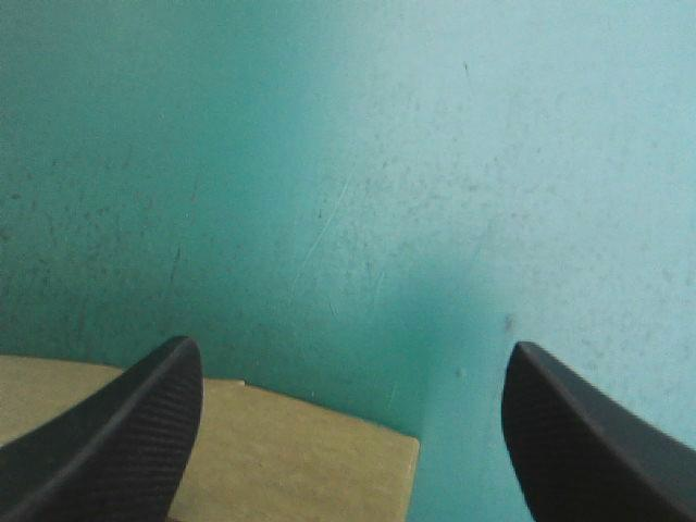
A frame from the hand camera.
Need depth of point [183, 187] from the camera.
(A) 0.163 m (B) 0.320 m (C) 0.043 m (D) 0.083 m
(B) 0.320 m
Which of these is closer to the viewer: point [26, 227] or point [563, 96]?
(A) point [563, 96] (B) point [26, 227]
(A) point [563, 96]
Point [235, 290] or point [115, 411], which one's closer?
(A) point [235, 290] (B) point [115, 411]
(B) point [115, 411]
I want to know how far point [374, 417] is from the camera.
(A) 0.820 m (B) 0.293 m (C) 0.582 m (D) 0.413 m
(B) 0.293 m
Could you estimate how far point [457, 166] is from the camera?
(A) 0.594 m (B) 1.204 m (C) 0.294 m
(C) 0.294 m
